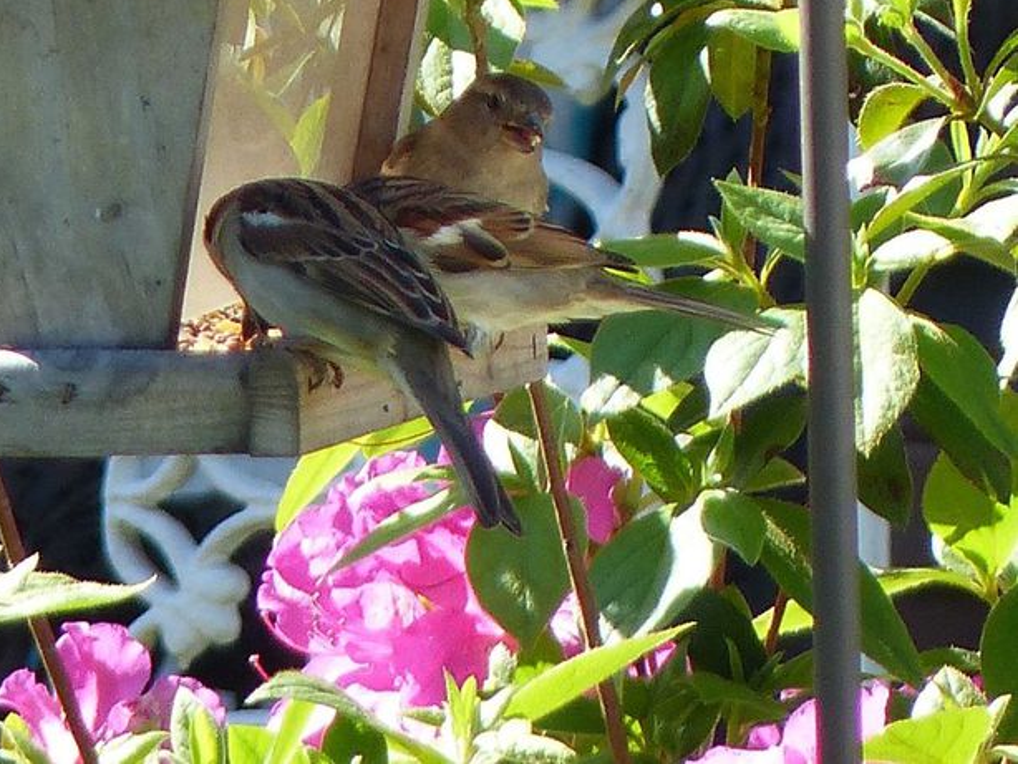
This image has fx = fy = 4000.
As the crow flies, the surface at 672,95 to the feeder side panel near 43,95 is 25 cm.
The z-distance from the camera to the house sparrow near 516,262 is 131 cm.
The wooden bird feeder appears at a camera distance of 122 cm.
The segment joining the wooden bird feeder near 133,4 and the house sparrow near 516,262 has a length of 17 cm.
Checking the feeder perch platform against the surface at 672,95, the farther from the camera turns out to be the surface at 672,95.
Looking through the camera, the feeder side panel near 43,95 is about 124 cm away.
